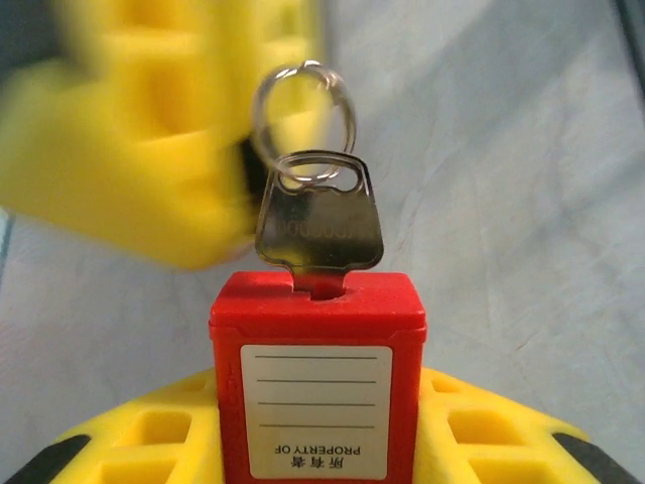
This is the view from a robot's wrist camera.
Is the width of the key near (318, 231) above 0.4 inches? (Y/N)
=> Y
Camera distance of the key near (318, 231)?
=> 2.9 inches.
